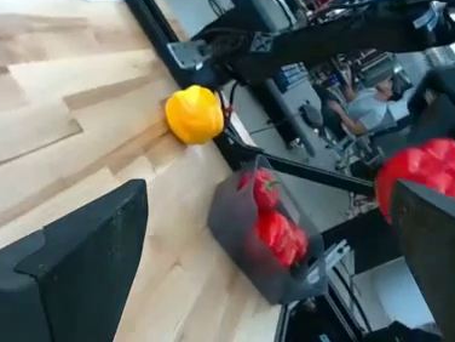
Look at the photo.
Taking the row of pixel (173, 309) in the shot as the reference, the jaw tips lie above it.
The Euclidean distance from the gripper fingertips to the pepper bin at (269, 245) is 440 mm.
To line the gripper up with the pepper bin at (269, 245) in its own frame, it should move 34 mm right and 272 mm down.
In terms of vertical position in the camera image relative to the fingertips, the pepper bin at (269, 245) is further down.
